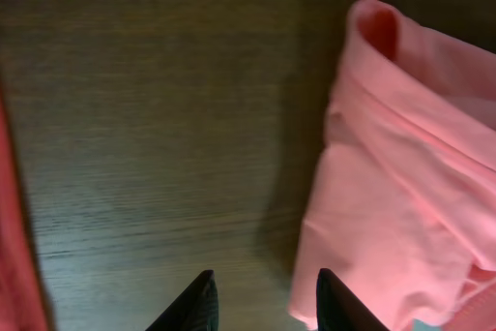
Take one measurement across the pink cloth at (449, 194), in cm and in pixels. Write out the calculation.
Actual size ≈ 17.1 cm
Edge pixels: (428, 323), (475, 47)
Apparent size = sqrt((475 - 428)^2 + (323 - 47)^2) = 280 px
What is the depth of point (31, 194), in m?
0.19
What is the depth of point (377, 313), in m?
0.19
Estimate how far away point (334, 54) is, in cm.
17.8
